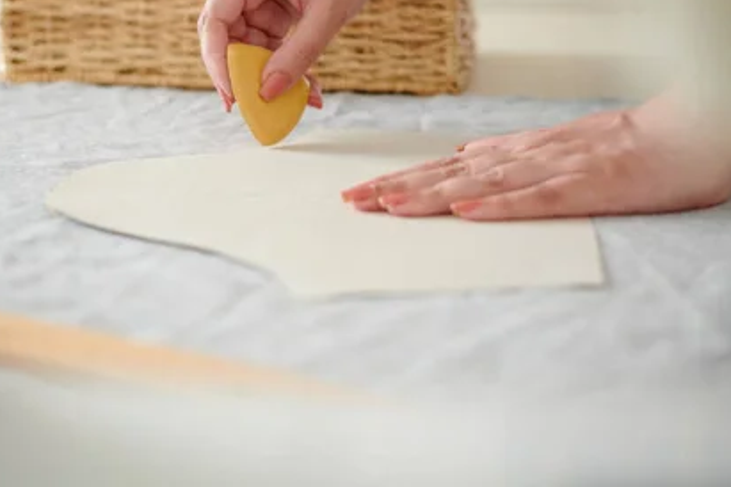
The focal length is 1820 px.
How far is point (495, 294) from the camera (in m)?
0.76
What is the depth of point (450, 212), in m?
0.85
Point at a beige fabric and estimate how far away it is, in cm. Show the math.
Location: (324, 226)
Opposite edges: (63, 183), (596, 258)
Span in the image = sqrt((596 - 63)**2 + (258 - 183)**2) = 538 px
Physical span ~ 24.6 cm
Distance from the camera = focal length * physical span / span in the image = 1820 * 24.6 / 538 = 83.2 cm
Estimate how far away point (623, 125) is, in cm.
87.0
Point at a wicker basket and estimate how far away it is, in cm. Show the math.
Location: (171, 2)
Opposite edges: (0, 16), (473, 27)
Span in the image = sqrt((473 - 0)**2 + (27 - 16)**2) = 473 px
Physical span ~ 29.9 cm
Distance from the camera = focal length * physical span / span in the image = 1820 * 29.9 / 473 = 115.0 cm
